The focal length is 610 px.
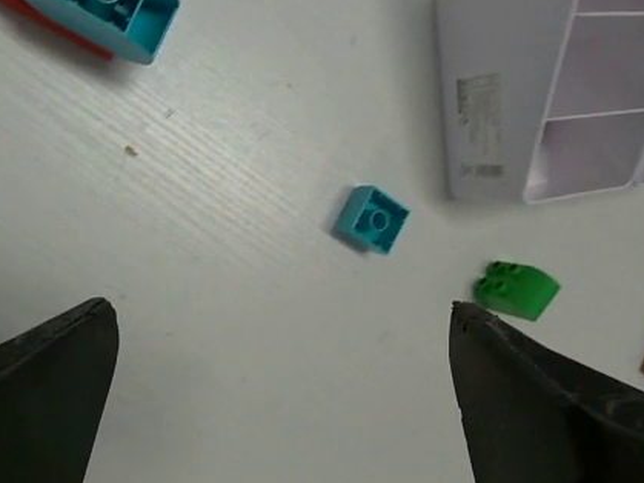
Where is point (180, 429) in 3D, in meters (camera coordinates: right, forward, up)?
(-0.083, 0.348, -0.110)

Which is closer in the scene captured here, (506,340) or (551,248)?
(506,340)

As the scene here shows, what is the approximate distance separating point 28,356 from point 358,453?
1.100ft

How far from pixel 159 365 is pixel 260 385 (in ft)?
0.212

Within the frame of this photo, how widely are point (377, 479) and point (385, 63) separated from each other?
0.910ft

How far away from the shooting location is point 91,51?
30.7cm

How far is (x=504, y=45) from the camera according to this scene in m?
0.345

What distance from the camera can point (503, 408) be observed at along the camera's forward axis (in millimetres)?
109

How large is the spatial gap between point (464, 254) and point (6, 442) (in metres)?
0.369

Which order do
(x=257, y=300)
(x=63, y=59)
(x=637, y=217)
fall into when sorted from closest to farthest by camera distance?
(x=63, y=59)
(x=257, y=300)
(x=637, y=217)

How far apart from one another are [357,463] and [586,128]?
27.4cm

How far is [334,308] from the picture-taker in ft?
1.268

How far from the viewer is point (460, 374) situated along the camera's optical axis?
0.139 meters

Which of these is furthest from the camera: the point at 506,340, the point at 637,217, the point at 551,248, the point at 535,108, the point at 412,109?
the point at 637,217

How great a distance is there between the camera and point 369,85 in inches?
15.14

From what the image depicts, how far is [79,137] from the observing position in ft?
1.020

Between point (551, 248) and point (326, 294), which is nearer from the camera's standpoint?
point (326, 294)

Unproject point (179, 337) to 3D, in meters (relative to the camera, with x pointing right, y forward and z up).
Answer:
(-0.082, 0.344, -0.055)

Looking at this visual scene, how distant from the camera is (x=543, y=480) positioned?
91mm

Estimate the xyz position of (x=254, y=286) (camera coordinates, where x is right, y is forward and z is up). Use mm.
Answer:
(-41, 361, -27)

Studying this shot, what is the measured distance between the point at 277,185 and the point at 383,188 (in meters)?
0.074

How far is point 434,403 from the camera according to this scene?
42.9 centimetres
